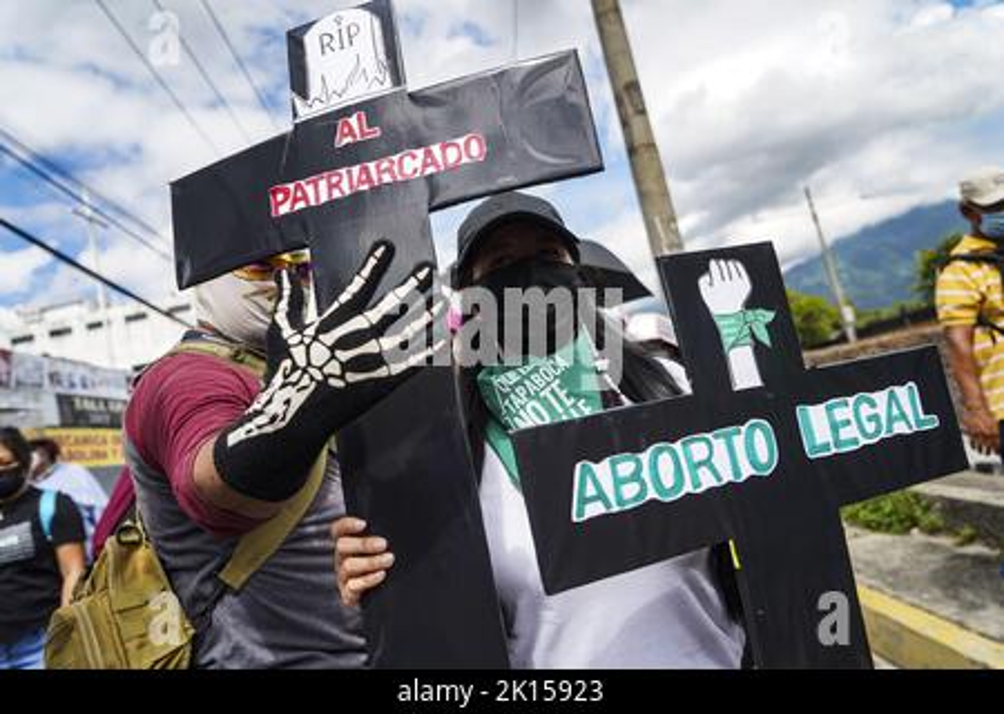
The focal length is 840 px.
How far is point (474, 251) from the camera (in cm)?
123.4
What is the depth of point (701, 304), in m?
1.106
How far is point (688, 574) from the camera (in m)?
1.110
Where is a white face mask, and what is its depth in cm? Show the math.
Location: (239, 309)
Opposite edges: (195, 300), (311, 304)
Size in the image = sqrt((311 - 195)^2 + (304 - 300)^2) = 116 px
Real size ≈ 17.5 cm
Distance = focal length * real size / size in the image = 840 * 17.5 / 116 = 126.7 cm
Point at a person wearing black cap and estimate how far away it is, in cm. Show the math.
Location: (603, 608)
Opposite edges: (478, 206), (621, 666)
Size in the image = sqrt((621 - 478)^2 + (666 - 206)^2) = 482 px
Real size ≈ 63.4 cm
Distance = focal length * real size / size in the image = 840 * 63.4 / 482 = 110.5 cm
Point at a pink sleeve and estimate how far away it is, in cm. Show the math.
Location: (188, 427)
Opposite edges: (181, 355), (199, 525)
Size in the image = sqrt((199 - 181)^2 + (525 - 355)^2) = 171 px
Real size ≈ 21.8 cm
Distance = focal length * real size / size in the image = 840 * 21.8 / 171 = 107.1 cm
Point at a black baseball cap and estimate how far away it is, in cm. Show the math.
Location: (507, 215)
Opposite edges: (458, 233), (556, 213)
Size in the image = sqrt((556 - 458)^2 + (233 - 213)^2) = 100 px
Real size ≈ 14.4 cm
Distance = focal length * real size / size in the image = 840 * 14.4 / 100 = 121.0 cm
